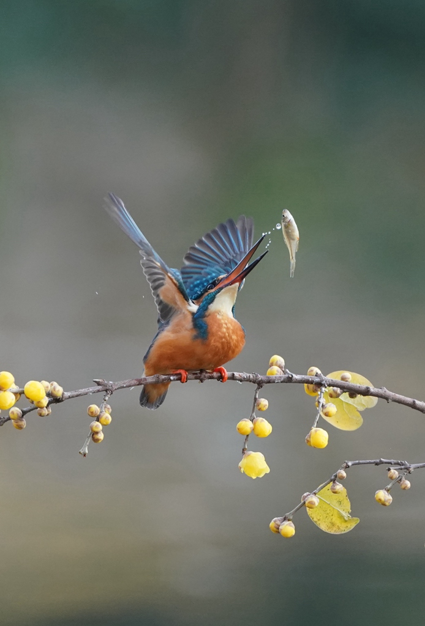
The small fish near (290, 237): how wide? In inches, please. about 0.4 inches
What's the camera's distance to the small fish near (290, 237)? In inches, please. about 26.2 inches
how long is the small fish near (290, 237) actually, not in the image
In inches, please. about 1.6 inches
